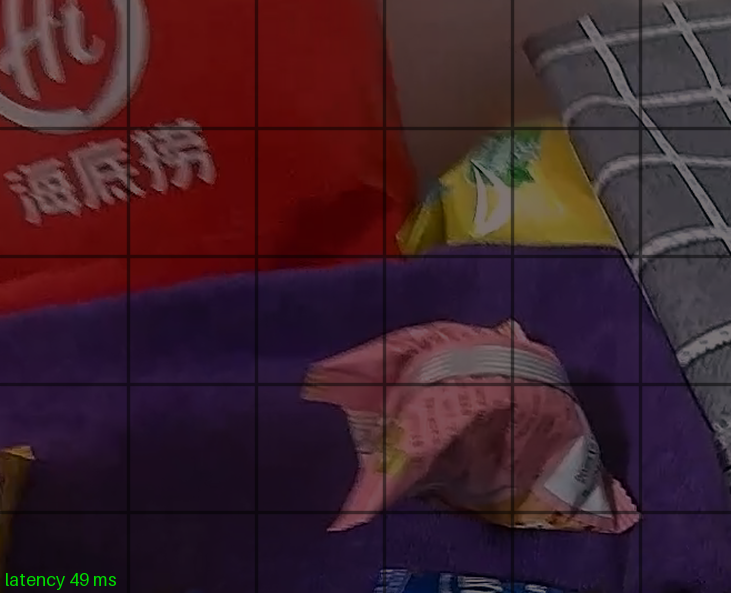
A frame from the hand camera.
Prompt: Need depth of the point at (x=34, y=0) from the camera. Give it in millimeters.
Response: Depth: 216 millimeters.

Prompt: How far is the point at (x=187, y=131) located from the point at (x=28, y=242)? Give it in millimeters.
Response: Roughly 100 millimeters.

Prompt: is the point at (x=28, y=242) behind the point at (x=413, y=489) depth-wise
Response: yes

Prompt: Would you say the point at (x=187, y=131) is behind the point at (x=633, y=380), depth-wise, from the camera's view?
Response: yes

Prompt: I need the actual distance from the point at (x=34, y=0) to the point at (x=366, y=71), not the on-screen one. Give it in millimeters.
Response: Looks like 127 millimeters.

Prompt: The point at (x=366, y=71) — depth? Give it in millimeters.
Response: Approximately 243 millimeters.

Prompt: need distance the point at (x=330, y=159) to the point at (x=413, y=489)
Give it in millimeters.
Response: Close to 140 millimeters.

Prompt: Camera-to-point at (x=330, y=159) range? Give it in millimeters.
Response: Depth: 257 millimeters.

